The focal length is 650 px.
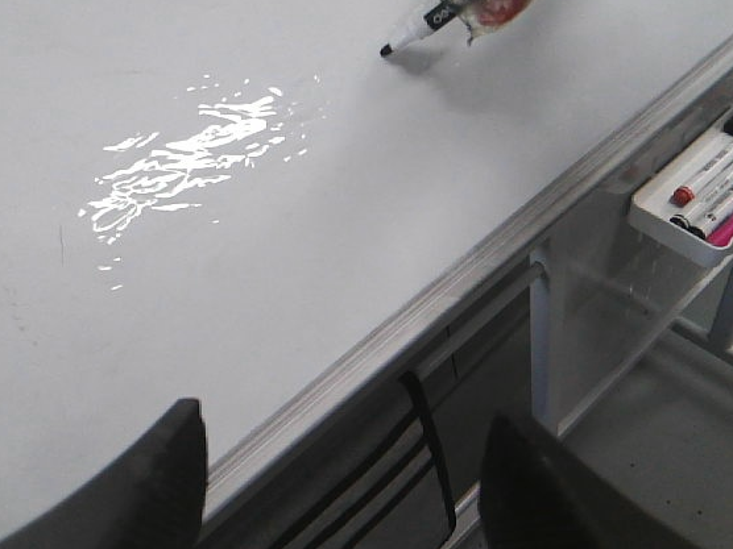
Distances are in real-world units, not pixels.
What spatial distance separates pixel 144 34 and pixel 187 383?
0.523ft

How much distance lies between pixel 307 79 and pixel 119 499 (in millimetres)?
273

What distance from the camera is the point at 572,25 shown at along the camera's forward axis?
0.386 meters

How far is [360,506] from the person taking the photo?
0.482 meters

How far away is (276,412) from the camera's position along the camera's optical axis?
32.3 cm

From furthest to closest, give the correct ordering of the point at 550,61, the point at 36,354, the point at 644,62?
the point at 644,62, the point at 550,61, the point at 36,354

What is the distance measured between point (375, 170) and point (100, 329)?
0.155m

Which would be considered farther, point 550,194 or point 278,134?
point 550,194

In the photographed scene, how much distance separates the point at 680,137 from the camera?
56.5 cm

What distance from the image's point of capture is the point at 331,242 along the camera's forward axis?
1.087ft

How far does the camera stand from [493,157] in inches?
14.60

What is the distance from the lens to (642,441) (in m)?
1.135

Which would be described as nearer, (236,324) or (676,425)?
(236,324)

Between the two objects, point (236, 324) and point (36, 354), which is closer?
point (36, 354)

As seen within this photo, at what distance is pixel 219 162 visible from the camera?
12.00 inches

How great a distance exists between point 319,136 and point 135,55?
0.304 feet

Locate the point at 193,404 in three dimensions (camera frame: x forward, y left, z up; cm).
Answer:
(11.5, 3.1, -2.3)

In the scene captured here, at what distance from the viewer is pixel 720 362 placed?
120.6cm

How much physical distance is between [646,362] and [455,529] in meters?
0.711

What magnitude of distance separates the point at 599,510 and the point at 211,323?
0.246 meters

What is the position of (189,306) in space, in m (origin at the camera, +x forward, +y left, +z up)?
(0.301, 0.083, -0.015)

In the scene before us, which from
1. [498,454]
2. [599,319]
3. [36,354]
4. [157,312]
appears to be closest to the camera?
[498,454]

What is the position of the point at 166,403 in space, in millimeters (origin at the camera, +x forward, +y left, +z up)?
(299, 92, -59)
